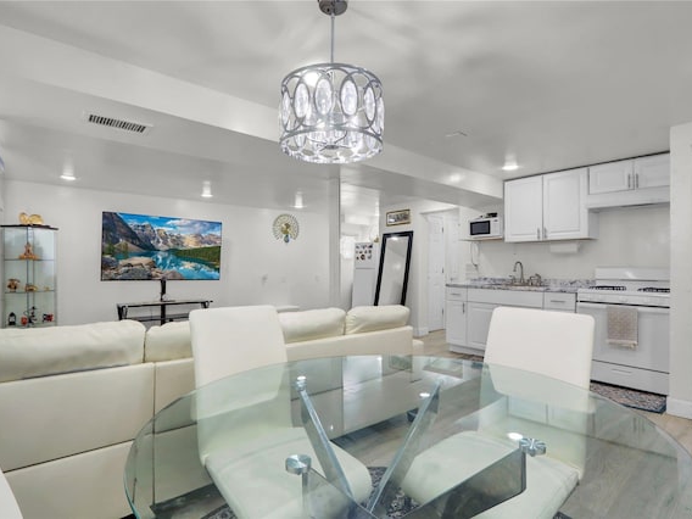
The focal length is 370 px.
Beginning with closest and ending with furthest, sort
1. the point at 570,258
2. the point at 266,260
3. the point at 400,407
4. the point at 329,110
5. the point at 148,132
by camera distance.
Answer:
the point at 329,110, the point at 400,407, the point at 148,132, the point at 570,258, the point at 266,260

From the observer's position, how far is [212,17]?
1.78 m

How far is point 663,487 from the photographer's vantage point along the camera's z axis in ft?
3.37

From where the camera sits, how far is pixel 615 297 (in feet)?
12.0

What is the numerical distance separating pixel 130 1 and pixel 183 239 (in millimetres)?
5135

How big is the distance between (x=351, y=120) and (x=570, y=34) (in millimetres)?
1320

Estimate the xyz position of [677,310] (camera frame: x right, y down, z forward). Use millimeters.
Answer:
(2669, 407, 3004)

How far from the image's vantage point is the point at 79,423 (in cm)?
155

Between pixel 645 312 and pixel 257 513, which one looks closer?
pixel 257 513

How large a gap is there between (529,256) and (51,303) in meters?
6.49

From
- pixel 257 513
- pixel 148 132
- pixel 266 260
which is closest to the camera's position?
pixel 257 513

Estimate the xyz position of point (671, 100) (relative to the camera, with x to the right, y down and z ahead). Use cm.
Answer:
(227, -111, 261)

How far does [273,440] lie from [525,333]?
131 cm

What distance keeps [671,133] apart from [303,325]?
3359 mm

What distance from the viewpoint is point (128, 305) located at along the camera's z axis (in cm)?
560

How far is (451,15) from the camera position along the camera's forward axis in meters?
1.76

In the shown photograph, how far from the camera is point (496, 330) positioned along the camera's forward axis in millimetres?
1995

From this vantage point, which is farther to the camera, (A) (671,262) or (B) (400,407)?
(A) (671,262)

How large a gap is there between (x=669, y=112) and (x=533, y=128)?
3.01ft

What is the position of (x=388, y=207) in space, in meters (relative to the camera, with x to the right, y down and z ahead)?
(0.78, -0.96, 6.90)

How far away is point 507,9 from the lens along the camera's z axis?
1721mm

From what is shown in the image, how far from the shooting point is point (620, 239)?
424cm

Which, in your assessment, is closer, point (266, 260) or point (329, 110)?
point (329, 110)
